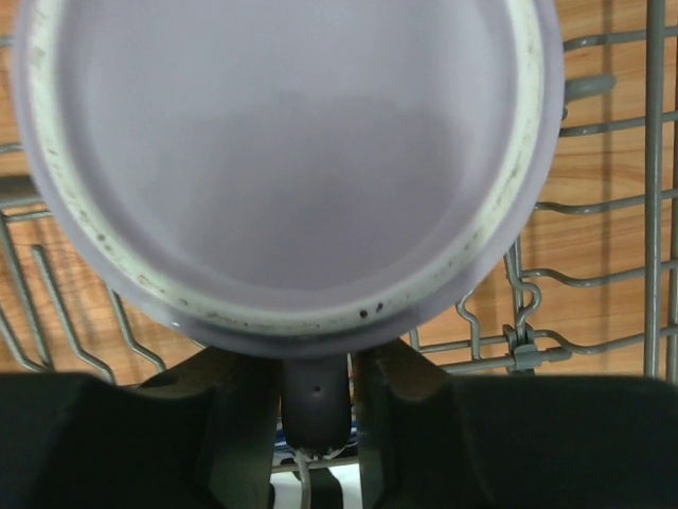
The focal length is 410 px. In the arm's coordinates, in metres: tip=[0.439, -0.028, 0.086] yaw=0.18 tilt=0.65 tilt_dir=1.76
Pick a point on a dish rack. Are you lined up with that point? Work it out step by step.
Dish rack: at (22, 206)
Where the gripper would land if lowered vertically: (318, 306)
Gap right in the image ≈ -0.151 m
Gap up in the image ≈ 0.029 m
Image right, in the arm's axes = (cos(yaw), sin(yaw)) = (cos(0.18), sin(0.18)) = (0.984, 0.179)
Image up, in the arm's axes = (-sin(yaw), cos(yaw)) = (-0.179, 0.984)
Move = gap right · image right + gap up · image up = -0.151 · (0.984, 0.179) + 0.029 · (-0.179, 0.984) = (-0.154, 0.002) m
Goal = tip + move = (0.439, -0.028) + (-0.154, 0.002) = (0.285, -0.026) m
Length of the move = √((-0.154)² + 0.002²) = 0.154 m
Lined up (within 0.02 m)? 0.154 ≥ 0.02, so no
